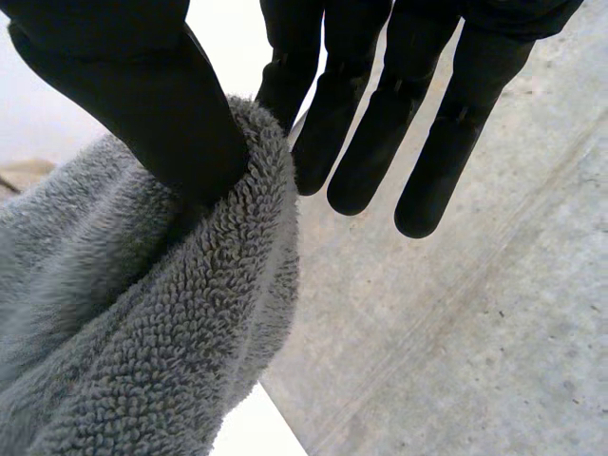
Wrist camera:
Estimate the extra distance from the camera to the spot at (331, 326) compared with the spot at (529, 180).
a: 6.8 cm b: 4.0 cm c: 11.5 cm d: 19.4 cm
c: 11.5 cm
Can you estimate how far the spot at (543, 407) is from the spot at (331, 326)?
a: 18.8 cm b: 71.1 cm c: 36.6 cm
c: 36.6 cm
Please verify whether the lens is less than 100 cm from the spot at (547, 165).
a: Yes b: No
a: Yes
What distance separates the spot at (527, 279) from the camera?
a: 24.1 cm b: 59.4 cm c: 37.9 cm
b: 59.4 cm
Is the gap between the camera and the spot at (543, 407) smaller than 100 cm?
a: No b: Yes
b: Yes
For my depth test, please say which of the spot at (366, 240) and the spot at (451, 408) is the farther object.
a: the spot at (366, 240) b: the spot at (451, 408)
a: the spot at (366, 240)
